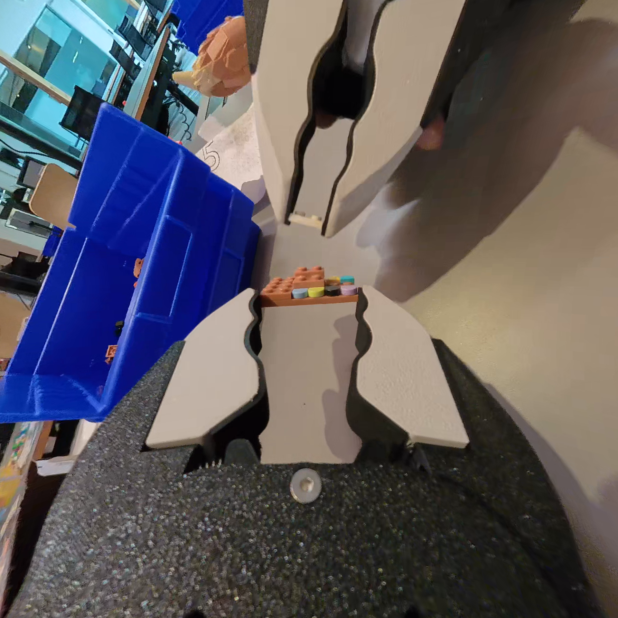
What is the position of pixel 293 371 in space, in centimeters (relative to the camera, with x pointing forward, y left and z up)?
(20.6, 1.3, -5.0)

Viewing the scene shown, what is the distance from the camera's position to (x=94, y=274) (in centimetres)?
38.1

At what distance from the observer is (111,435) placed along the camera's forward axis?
6.2 centimetres

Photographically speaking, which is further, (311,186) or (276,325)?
(311,186)

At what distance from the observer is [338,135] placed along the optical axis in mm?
254

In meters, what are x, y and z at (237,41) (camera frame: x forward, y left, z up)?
(0.259, 0.072, 0.268)

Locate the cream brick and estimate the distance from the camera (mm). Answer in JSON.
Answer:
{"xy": [306, 219], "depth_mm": 119}

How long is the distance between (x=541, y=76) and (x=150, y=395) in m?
0.253

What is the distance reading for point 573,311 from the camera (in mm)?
116

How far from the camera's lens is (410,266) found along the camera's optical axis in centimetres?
17.0

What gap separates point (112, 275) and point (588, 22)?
532 mm

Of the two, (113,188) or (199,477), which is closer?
(199,477)

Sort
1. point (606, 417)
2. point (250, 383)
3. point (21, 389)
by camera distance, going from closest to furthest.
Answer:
point (250, 383) → point (606, 417) → point (21, 389)

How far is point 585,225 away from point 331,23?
140mm

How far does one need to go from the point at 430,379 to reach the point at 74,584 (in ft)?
0.271

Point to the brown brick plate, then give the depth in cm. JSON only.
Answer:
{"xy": [309, 294], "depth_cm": 12.6}

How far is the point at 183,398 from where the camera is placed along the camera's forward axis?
71 millimetres

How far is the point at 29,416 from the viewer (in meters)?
0.140

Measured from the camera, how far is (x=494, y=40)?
0.177 m
